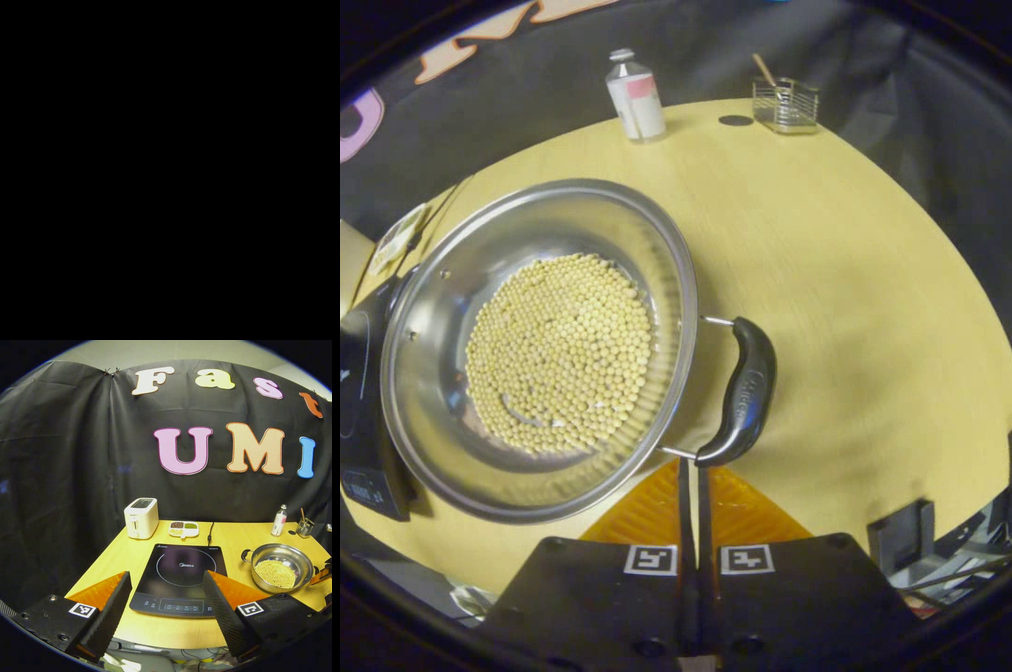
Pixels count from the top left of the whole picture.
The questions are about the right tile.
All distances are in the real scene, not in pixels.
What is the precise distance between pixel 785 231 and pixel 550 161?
39.0 centimetres

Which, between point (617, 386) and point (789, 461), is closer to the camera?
point (789, 461)

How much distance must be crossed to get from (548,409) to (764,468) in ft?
0.54

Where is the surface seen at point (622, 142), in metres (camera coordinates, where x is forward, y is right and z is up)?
(0.367, -0.085, 0.337)

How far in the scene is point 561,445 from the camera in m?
0.20

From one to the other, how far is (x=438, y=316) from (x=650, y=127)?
38.0 cm

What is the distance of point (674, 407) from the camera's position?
0.14m

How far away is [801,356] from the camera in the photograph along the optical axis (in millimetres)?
204

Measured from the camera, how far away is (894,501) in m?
0.15

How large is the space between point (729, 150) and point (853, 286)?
0.26 meters

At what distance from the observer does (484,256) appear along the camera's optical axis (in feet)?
0.80

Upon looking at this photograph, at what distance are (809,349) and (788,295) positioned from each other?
51 millimetres

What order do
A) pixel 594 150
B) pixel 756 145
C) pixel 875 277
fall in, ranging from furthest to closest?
pixel 594 150 → pixel 756 145 → pixel 875 277

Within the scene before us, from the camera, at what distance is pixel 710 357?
213 millimetres

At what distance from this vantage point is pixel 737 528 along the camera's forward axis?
79 mm

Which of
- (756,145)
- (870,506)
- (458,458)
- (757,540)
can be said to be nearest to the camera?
(757,540)

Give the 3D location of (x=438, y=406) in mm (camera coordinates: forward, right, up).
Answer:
(218, -232, -75)

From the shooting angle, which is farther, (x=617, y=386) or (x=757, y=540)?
(x=617, y=386)

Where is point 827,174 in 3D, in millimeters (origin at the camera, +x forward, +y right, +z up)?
(283, 181, 226)

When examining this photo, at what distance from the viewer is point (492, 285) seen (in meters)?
0.26

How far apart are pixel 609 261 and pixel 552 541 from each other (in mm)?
232

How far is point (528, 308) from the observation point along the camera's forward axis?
0.25m

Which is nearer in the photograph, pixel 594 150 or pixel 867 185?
pixel 867 185
